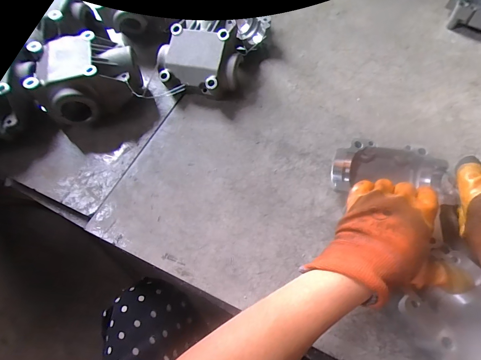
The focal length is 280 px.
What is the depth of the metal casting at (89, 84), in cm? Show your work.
Endpoints: (21, 83), (142, 83)
Actual span ≈ 19.3 cm
Span in pixels = 142 − 21 = 121 px
Depth = focal length × actual span / span in pixels = 280 × 19.3 / 121 = 44.7 cm
